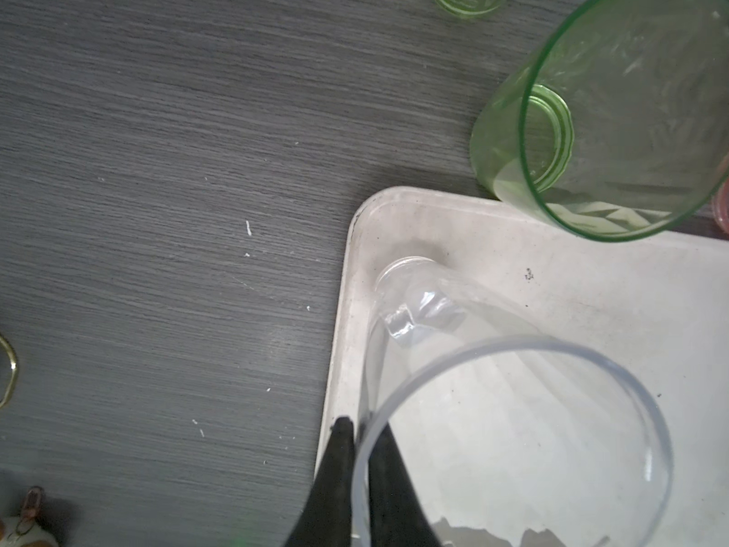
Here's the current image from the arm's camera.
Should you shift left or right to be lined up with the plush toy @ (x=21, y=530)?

I'd say left.

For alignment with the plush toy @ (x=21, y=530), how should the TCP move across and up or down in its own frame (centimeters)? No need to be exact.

Move the gripper 28 centimeters left and 21 centimeters down.

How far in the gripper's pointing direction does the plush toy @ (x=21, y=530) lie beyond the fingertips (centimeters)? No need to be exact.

7 centimeters ahead.

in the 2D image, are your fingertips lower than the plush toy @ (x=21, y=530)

No.

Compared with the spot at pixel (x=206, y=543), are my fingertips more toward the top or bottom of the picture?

The fingertips are closer to the top edge than the spot at pixel (x=206, y=543).

